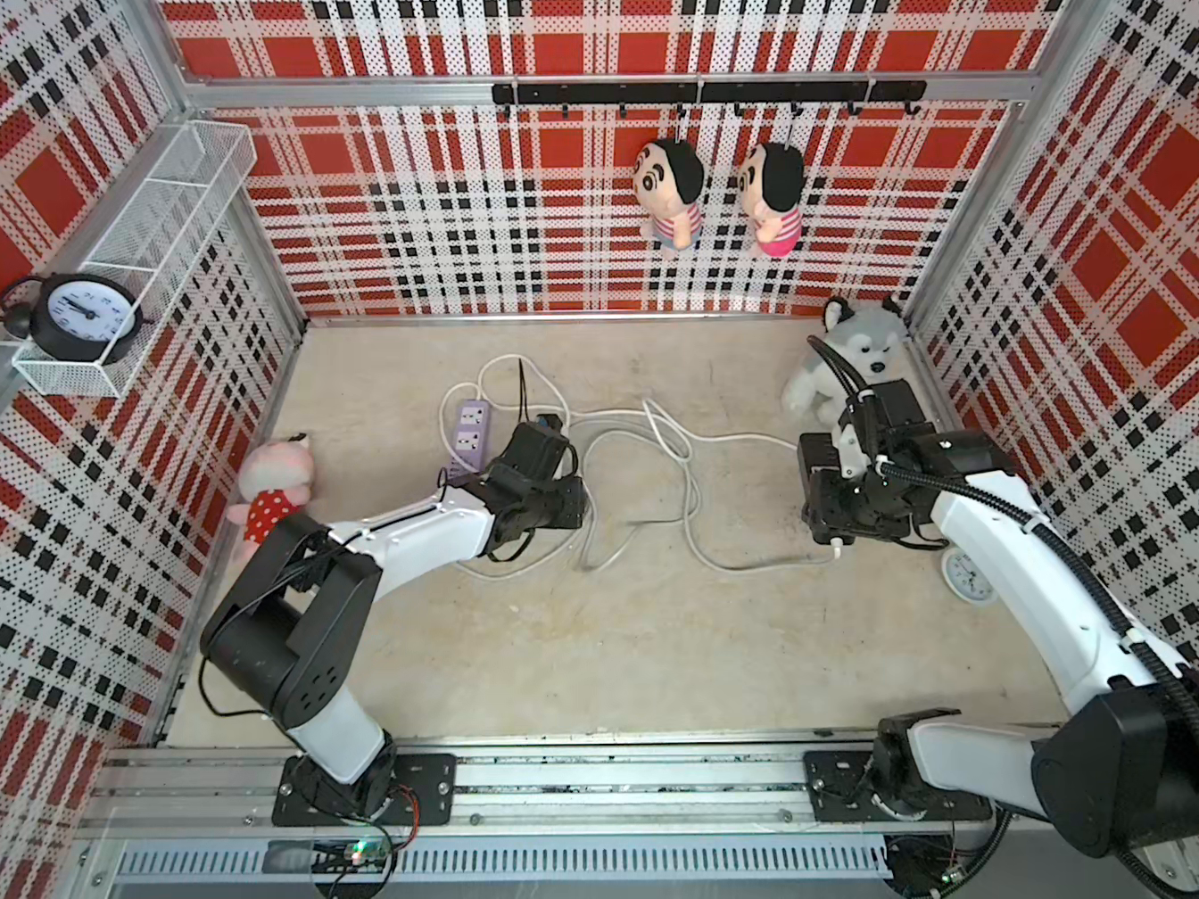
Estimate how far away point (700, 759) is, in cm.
78.0
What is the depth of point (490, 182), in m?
1.06
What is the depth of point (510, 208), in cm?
110.1
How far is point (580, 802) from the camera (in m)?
0.74
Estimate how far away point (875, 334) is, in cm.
94.4
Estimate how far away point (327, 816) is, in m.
0.73
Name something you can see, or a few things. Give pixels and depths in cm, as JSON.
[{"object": "white wire shelf basket", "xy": [204, 169], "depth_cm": 91.2}, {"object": "blue shorts hanging doll", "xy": [669, 174], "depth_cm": 92.5}, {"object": "pink skirt hanging doll", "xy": [772, 179], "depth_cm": 94.9}]
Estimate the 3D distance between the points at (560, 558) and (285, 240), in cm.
71.9
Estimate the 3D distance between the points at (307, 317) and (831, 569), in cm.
103.7
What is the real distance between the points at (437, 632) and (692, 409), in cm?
53.0
